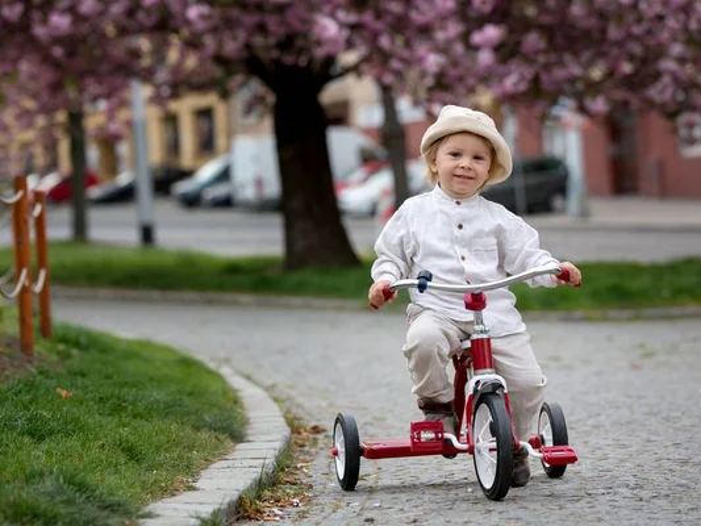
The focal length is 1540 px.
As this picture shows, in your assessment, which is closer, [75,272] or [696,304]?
[696,304]

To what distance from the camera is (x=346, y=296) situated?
1688 cm

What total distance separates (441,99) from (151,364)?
8.88 metres

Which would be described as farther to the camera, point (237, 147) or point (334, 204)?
point (237, 147)

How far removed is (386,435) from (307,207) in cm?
1139

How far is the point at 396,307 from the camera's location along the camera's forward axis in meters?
16.1

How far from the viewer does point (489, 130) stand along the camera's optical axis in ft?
20.6

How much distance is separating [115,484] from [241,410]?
306 centimetres

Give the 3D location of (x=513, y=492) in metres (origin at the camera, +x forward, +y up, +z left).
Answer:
(6.31, -0.94, -0.67)

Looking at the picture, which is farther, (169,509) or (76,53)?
(76,53)

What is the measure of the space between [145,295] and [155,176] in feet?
141

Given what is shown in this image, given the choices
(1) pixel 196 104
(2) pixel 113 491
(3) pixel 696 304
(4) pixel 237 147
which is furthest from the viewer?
(1) pixel 196 104

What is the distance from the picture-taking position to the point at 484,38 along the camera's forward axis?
17.0 meters

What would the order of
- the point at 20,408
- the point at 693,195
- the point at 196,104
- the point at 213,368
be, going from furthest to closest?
the point at 196,104
the point at 693,195
the point at 213,368
the point at 20,408

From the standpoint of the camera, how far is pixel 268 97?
22.6 meters

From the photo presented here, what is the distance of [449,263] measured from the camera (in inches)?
247

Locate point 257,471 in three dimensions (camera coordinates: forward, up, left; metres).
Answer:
(6.57, -0.89, 0.40)

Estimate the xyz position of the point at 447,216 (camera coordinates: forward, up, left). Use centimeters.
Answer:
(632, 19, -40)

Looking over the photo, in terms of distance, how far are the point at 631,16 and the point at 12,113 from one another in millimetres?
15768

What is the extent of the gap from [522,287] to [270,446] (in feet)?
29.8

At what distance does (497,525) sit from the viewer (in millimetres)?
5601

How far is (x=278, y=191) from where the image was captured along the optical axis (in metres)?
44.8

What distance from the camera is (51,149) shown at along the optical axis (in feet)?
107
